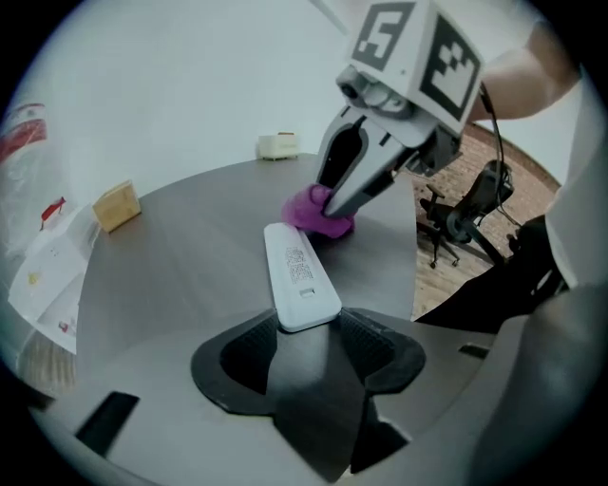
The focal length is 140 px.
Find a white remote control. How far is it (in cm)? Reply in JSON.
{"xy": [307, 301], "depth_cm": 9.7}
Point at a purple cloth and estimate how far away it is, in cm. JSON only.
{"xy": [302, 212], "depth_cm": 14.6}
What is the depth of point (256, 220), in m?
0.219
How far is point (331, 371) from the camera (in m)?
0.076
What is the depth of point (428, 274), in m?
1.070
